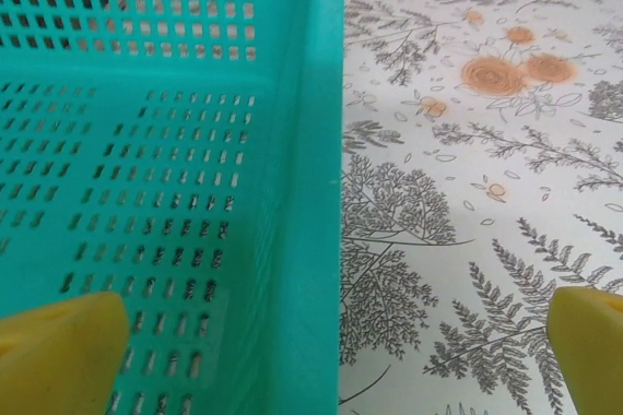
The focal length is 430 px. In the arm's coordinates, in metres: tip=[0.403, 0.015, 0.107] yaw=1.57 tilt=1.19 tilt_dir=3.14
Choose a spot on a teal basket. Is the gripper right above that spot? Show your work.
Teal basket: pixel (159, 30)
Going straight down, the gripper lands at: (337, 405)
Offset right in the image ~ -0.108 m
Offset up in the image ~ 0.197 m
Image right, in the arm's axes = (cos(yaw), sin(yaw)) = (cos(1.57), sin(1.57)) = (0.001, 1.000)
Image up, in the arm's axes = (-sin(yaw), cos(yaw)) = (-1.000, 0.001)
Move = offset right * image right + offset up * image up = -0.108 * (0.001, 1.000) + 0.197 * (-1.000, 0.001) = (-0.197, -0.108) m
Goal = tip + move = (0.403, 0.015) + (-0.197, -0.108) = (0.206, -0.093) m
Distance to move = sqrt((-0.197)**2 + (-0.108)**2) = 0.225 m
Lined up (within 0.02 m)? 0.225 >= 0.02, so no
